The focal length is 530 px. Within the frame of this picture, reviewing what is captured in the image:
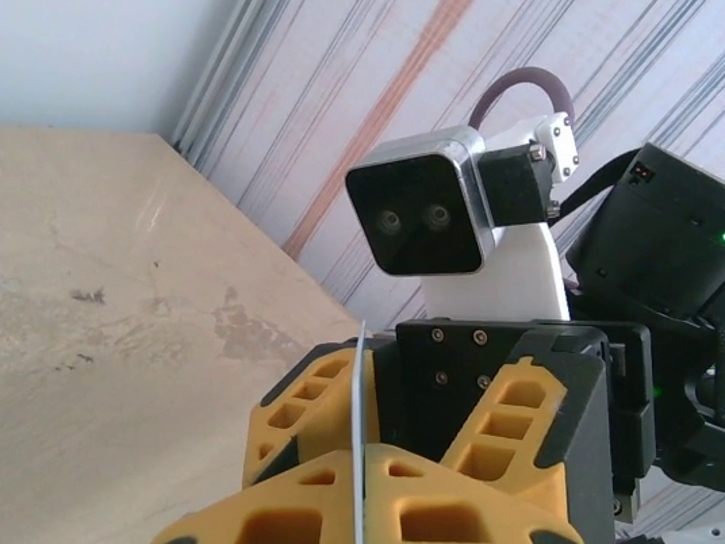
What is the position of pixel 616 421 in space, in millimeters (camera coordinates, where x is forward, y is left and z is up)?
(152, -73, -43)

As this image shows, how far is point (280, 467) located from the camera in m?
0.132

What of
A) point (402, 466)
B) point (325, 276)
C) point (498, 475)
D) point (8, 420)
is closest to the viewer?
point (402, 466)

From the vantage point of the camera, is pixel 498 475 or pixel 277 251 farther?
pixel 277 251

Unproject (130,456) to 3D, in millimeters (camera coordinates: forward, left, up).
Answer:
(374, 167, -133)

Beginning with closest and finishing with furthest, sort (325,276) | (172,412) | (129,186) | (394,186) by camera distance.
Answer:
(394,186)
(172,412)
(129,186)
(325,276)

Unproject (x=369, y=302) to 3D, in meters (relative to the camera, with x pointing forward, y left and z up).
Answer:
(0.790, -0.011, -0.045)

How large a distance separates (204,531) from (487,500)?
0.121 ft

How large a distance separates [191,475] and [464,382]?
294 millimetres

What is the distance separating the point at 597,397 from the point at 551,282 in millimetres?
54

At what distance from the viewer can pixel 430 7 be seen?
0.692 metres

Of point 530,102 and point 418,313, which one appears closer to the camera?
point 530,102

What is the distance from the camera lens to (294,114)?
792mm

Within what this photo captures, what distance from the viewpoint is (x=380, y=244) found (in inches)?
7.03

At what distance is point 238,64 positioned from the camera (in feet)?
2.649

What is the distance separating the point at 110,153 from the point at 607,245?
655 mm

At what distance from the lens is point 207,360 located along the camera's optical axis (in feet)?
1.623

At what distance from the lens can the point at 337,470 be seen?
0.082m

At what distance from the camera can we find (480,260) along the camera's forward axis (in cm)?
16.4

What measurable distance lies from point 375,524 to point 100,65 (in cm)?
80.8

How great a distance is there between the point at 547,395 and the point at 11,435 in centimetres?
35.4

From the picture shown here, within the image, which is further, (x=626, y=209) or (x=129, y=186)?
(x=129, y=186)

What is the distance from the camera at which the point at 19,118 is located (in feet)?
2.201
